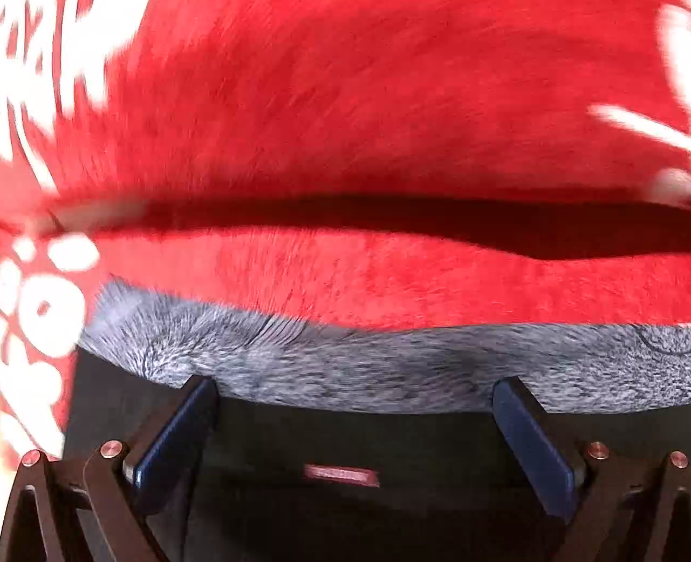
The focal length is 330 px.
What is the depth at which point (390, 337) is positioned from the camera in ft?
0.503

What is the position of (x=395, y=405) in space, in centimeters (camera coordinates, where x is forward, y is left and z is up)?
(14.8, -2.3, -5.9)

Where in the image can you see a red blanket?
[350,91]

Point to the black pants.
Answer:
(350,534)

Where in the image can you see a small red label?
(342, 475)

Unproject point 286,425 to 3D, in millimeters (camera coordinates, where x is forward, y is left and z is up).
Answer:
(151, 29, -71)

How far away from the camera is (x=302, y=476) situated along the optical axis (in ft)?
0.452

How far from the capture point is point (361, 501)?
128mm

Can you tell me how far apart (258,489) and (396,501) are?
65 millimetres

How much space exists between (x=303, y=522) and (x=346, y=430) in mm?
52

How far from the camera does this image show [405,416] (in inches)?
5.78

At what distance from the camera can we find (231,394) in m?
0.157

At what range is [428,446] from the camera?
138 mm

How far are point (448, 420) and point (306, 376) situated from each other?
72mm

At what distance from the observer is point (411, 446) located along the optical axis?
14.0 centimetres

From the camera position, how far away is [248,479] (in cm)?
13.6

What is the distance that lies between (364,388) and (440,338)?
43 millimetres

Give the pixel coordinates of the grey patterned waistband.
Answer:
[403, 365]
